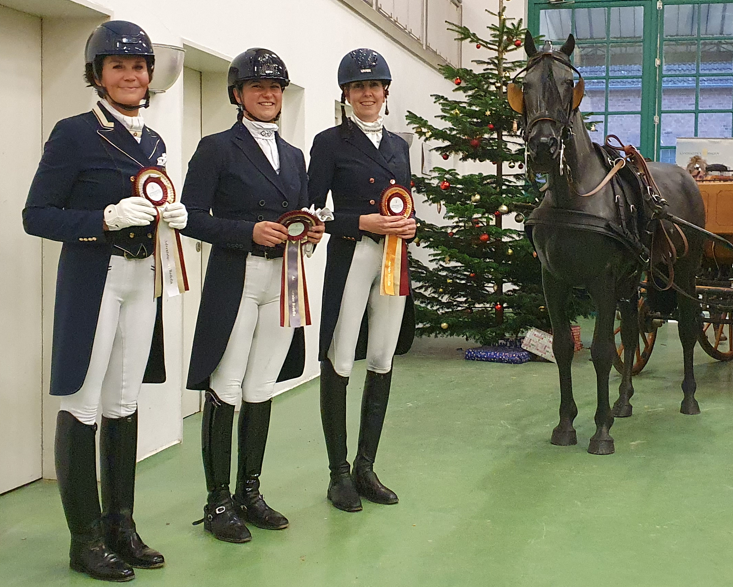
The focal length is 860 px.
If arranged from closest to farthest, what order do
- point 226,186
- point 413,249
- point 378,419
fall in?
point 226,186 < point 378,419 < point 413,249

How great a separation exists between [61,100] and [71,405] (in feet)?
5.70

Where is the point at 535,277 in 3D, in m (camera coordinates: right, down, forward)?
(1.50, -0.14, 7.61)

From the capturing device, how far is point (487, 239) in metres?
7.42

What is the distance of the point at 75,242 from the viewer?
8.67ft

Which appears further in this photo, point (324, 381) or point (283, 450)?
point (283, 450)

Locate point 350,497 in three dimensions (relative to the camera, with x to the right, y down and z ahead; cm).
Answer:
(-6, 83, 351)

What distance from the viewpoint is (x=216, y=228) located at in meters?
2.95

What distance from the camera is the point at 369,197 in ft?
11.1

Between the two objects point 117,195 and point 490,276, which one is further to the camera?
point 490,276

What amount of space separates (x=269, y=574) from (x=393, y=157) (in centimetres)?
166

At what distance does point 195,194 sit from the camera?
3012mm

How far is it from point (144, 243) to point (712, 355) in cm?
558

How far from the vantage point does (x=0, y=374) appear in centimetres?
367

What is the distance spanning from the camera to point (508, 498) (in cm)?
371

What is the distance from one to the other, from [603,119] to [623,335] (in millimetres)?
6632

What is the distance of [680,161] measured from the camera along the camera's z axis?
960 centimetres

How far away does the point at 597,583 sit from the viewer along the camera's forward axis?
280 cm

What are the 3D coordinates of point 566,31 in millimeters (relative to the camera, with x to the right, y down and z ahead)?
(2732, -3579, 11749)

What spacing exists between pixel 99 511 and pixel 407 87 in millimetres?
7257

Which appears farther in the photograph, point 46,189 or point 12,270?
point 12,270

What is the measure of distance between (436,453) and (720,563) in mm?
1696

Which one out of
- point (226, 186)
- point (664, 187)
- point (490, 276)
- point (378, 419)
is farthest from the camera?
point (490, 276)
